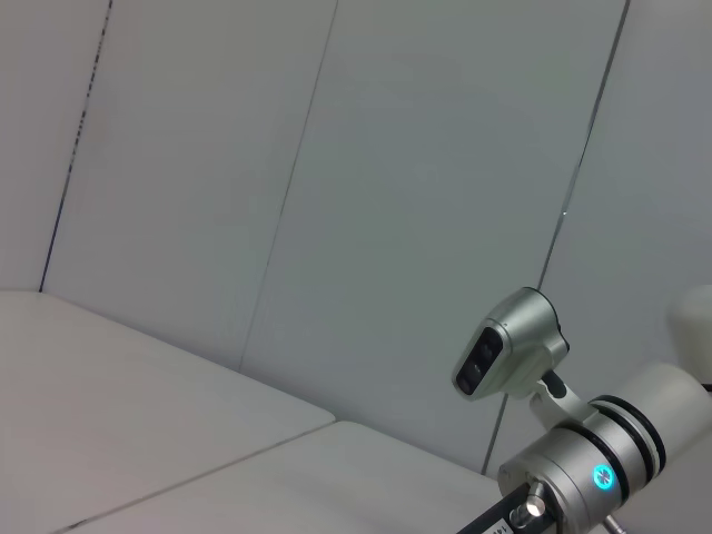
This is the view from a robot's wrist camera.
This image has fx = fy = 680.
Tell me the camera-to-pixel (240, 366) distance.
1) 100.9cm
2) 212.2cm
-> 1
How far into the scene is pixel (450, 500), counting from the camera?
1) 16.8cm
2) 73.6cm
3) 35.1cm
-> 2
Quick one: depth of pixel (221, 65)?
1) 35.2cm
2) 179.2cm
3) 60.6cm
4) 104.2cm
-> 4
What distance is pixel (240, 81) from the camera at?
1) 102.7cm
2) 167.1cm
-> 1
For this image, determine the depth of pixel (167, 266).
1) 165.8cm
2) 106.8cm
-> 2
